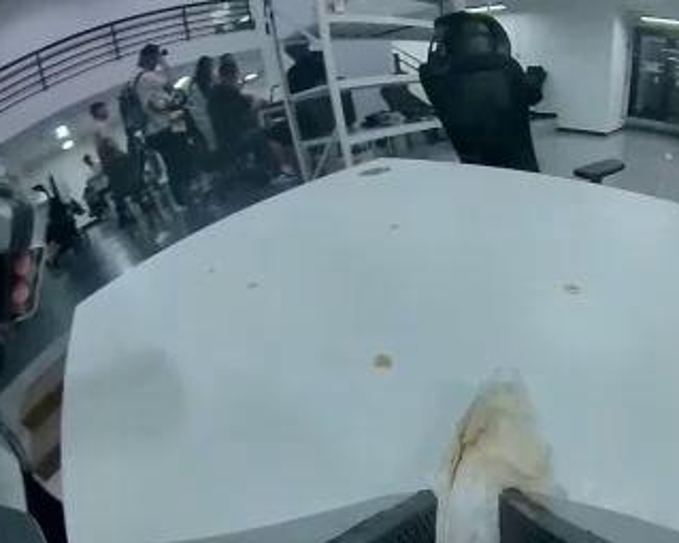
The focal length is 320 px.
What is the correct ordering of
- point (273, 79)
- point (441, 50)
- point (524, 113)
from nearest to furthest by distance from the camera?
point (524, 113) → point (441, 50) → point (273, 79)

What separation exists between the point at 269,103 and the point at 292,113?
41.43 inches

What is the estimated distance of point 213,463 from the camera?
0.149m

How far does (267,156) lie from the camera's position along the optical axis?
10.861 ft

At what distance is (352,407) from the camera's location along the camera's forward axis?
0.151m

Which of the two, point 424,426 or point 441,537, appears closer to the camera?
point 441,537

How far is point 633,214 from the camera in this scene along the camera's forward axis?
0.250 meters

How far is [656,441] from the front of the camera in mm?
74

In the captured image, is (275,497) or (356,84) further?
(356,84)

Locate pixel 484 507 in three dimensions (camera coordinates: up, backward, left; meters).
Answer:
(-0.077, -0.080, -0.042)

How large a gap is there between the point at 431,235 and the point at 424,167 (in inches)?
11.74

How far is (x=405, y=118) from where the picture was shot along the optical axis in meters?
2.544

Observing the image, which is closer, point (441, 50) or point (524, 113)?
point (524, 113)

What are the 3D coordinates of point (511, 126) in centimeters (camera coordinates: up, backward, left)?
(43.3, -80.5, -44.8)

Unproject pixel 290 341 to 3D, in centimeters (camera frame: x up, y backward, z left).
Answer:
(-4.4, -21.5, 3.3)

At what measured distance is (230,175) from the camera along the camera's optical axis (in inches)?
138.50

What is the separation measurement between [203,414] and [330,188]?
1.407 ft

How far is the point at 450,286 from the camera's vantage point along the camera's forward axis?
217mm

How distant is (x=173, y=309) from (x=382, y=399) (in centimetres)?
24.8

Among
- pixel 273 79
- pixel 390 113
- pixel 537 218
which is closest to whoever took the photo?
pixel 537 218

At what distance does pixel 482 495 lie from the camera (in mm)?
82

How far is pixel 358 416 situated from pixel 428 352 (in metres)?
0.052

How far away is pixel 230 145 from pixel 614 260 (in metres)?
3.675
